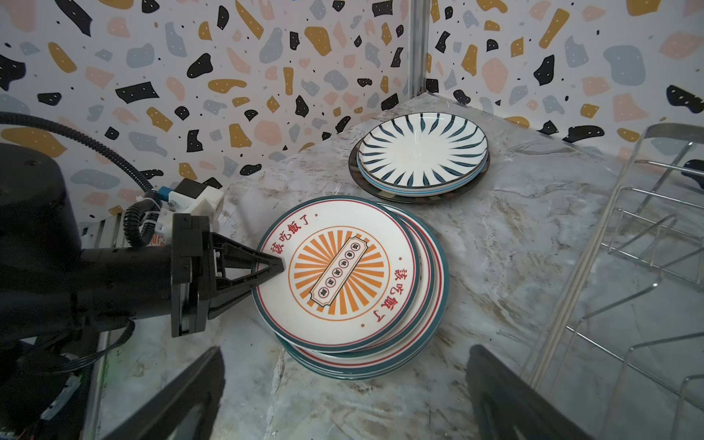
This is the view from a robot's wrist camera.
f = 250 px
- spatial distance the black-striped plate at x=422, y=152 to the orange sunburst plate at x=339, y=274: 10 inches.
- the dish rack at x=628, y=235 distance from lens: 11 inches.
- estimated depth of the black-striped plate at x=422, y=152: 16 inches.
